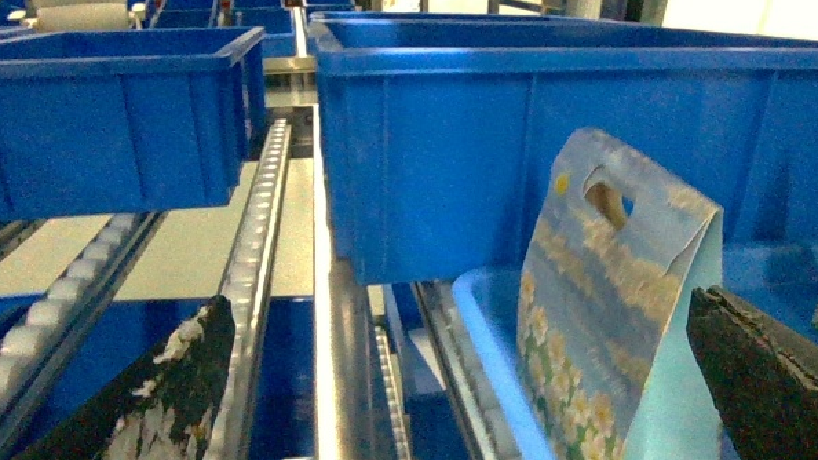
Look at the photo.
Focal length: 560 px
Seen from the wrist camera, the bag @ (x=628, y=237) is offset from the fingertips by 3.1 in to the right.
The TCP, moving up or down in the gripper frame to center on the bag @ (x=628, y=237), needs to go 2.6 in down.
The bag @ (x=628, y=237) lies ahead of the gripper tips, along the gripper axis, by 4.3 in.
